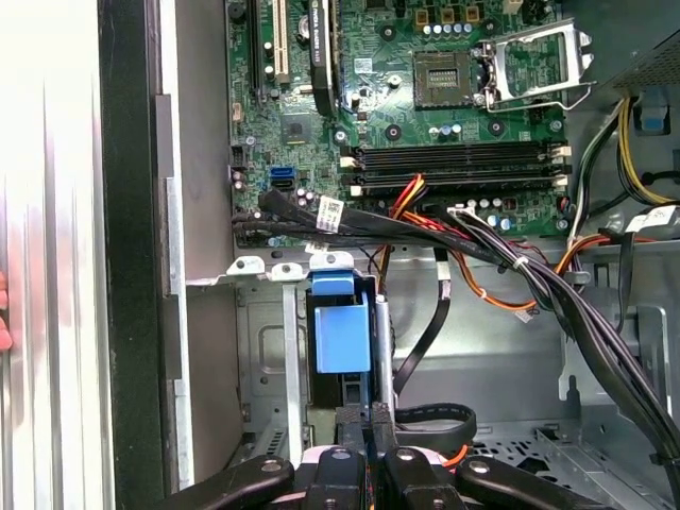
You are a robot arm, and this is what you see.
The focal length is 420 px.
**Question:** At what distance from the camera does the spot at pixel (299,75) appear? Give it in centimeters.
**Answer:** That's 30.8 cm.

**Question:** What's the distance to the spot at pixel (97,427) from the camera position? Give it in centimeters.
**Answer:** Somewhere near 32.8 cm.

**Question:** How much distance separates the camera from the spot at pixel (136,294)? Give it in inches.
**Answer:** I'd say 6.0 in.

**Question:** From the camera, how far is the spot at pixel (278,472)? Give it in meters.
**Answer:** Depth: 0.104 m.

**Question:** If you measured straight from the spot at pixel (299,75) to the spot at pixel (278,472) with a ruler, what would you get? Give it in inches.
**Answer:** Best guess: 10.9 in.

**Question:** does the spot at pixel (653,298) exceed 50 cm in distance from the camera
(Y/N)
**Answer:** N

